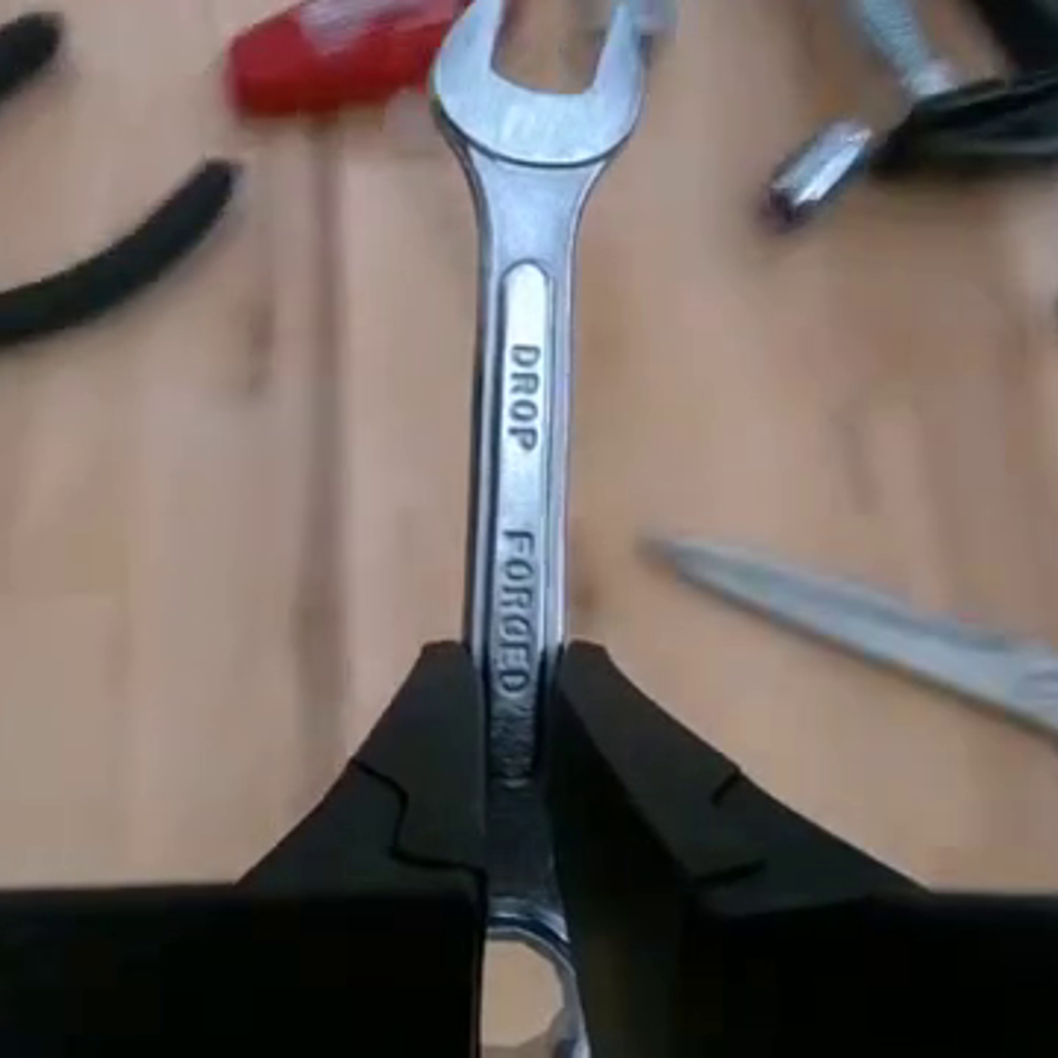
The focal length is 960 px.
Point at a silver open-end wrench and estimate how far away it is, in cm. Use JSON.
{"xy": [536, 142], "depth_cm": 11.4}
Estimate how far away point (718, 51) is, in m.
0.25
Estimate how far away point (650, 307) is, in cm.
22.8
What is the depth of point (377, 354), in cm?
21.9
